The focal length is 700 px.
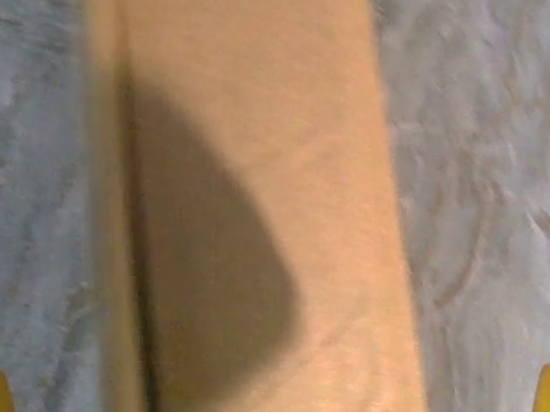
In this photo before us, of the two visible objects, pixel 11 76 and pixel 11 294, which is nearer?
pixel 11 294

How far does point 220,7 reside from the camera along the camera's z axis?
4.65 inches

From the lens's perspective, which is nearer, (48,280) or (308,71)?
(308,71)

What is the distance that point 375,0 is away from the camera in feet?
0.988

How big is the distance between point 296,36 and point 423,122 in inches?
6.79

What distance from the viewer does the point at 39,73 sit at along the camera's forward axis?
0.363 m

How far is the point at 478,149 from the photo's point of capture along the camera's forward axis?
0.274m

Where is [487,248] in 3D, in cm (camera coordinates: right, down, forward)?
(8.0, 1.6, 26.7)

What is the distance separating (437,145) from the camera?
280mm

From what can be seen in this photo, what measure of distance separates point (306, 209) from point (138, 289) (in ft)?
0.101

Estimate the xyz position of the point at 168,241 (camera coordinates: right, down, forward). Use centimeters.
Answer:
(-1.7, 0.6, 11.2)

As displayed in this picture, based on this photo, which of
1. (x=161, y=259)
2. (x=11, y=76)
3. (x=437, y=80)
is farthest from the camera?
(x=11, y=76)

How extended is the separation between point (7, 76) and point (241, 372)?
0.311 meters

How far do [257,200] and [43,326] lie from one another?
0.249 m

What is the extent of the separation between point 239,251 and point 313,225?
0.045 feet

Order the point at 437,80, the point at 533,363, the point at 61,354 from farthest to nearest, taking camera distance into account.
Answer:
the point at 61,354, the point at 437,80, the point at 533,363

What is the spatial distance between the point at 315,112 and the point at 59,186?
9.92 inches

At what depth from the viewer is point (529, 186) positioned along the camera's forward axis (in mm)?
265

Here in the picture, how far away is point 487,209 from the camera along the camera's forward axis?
269mm

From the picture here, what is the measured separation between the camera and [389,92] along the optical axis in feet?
0.956

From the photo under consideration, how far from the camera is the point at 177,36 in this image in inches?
4.56

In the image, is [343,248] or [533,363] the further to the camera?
[533,363]

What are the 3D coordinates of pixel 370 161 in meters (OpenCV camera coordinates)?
(0.017, -0.008, 0.124)
